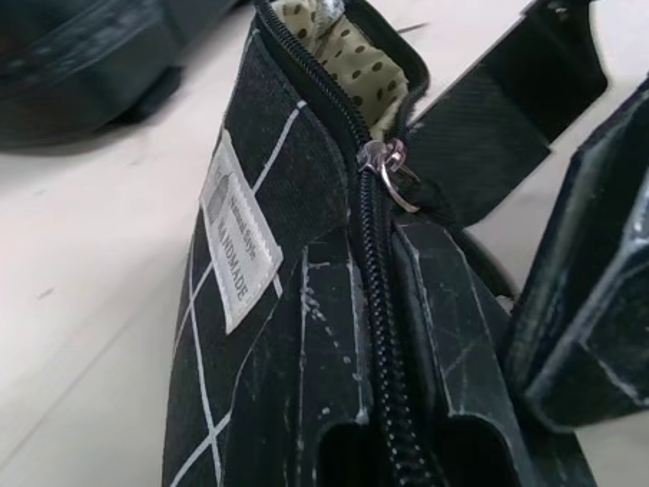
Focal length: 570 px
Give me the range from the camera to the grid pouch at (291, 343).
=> Its depth is about 6.4 cm.
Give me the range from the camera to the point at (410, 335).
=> Its depth is about 6.6 cm.
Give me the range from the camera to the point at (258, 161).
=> Its depth is about 13.7 cm.
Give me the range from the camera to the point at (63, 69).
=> Its depth is about 32.5 cm.
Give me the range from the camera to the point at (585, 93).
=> Its depth is about 15.0 cm.
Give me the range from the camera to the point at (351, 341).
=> Its depth is about 6.4 cm.
